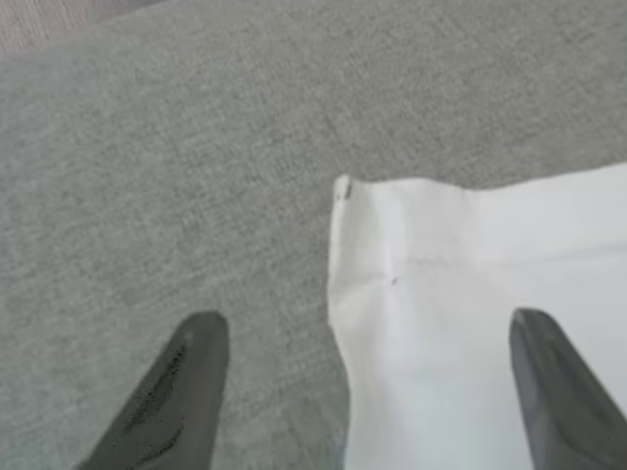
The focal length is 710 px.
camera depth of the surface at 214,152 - 152 millimetres
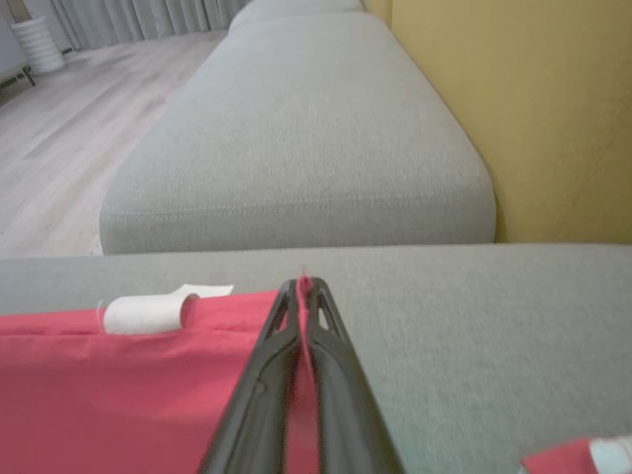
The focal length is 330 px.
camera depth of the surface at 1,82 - 2331 millimetres
